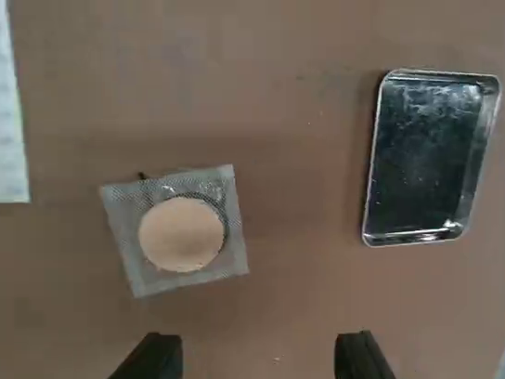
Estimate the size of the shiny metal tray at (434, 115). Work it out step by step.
Real size ~ 26.6 cm
Edges: (421, 242), (442, 72)
Apparent size = sqrt((442 - 421)**2 + (242 - 72)**2) = 171 px
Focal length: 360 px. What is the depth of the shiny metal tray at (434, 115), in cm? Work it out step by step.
Distance = focal length * real size / apparent size = 360 * 26.6 / 171 = 56.0 cm
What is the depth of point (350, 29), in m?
0.459
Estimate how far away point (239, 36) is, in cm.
42.7
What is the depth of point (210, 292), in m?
0.543
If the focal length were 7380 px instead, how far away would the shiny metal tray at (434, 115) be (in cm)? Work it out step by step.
Distance = focal length * real size / apparent size = 7380 * 26.6 / 171 = 1148.0 cm
